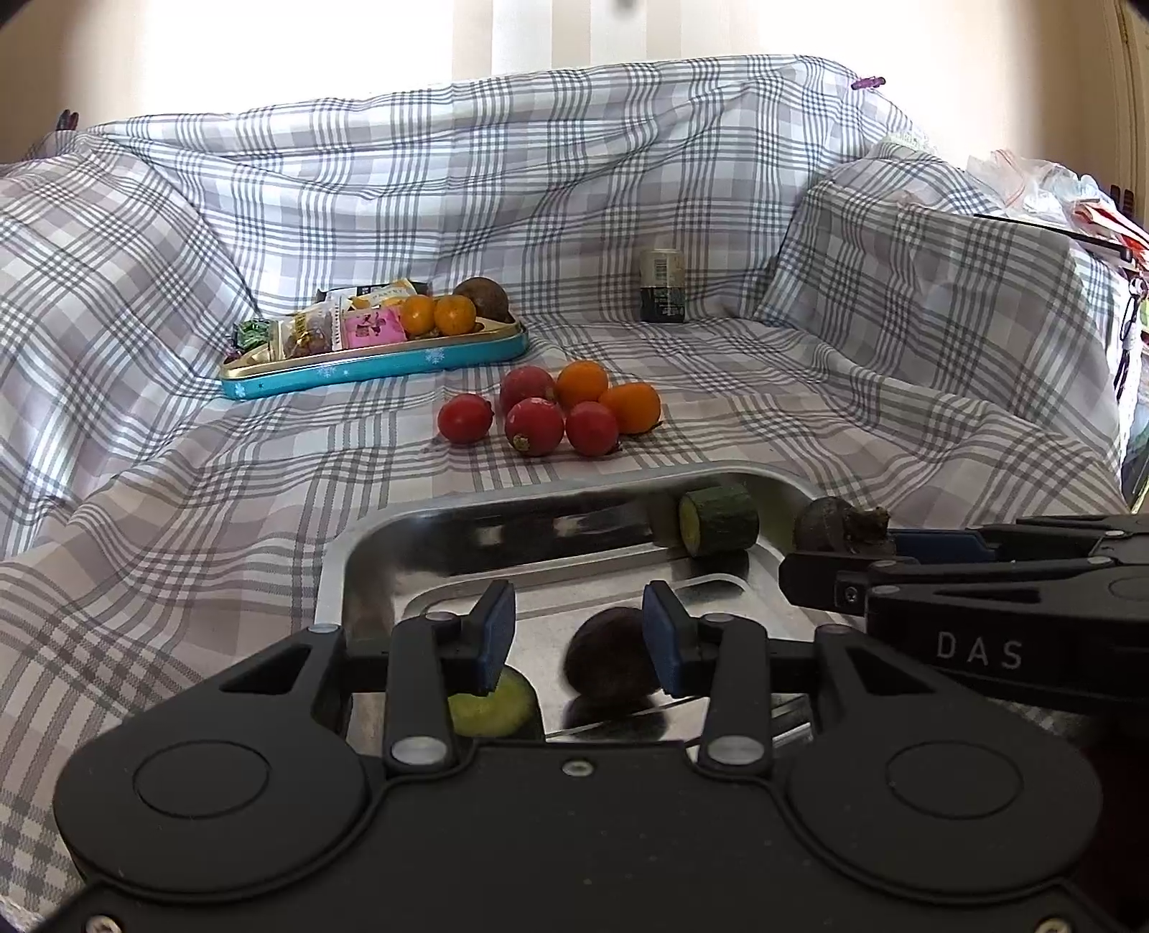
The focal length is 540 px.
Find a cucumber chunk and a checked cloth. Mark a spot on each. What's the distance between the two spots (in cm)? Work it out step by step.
Cucumber chunk: pixel (718, 519), depth ≈ 26.2 cm
Checked cloth: pixel (215, 467), depth ≈ 30.3 cm
Offset in the image plane ≈ 31.8 cm
Depth offset = 30.3 - 26.2 = 4.1 cm
Straight-line distance = sqrt(offset in the image plane^2 + depth offset^2) = sqrt(31.8^2 + 4.1^2) = 32.1 cm
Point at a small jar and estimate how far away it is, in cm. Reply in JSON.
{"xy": [661, 286], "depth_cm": 61.7}
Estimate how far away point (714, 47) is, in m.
0.57
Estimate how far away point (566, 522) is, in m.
0.27
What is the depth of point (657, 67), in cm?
54.4
